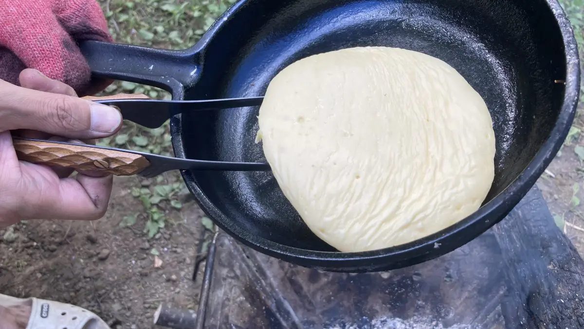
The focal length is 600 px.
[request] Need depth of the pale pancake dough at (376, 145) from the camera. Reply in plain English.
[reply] The depth at the pale pancake dough at (376, 145) is 40.4 centimeters.
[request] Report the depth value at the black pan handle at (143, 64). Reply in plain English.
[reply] The black pan handle at (143, 64) appears at a camera distance of 43.6 centimeters.
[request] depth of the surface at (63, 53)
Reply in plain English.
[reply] Looking through the camera, the surface at (63, 53) is about 42.3 centimeters away.
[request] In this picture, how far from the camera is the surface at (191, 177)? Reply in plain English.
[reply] The distance from the camera to the surface at (191, 177) is 41.1 centimeters.
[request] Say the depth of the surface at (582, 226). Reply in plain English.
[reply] The depth of the surface at (582, 226) is 59.9 centimeters.
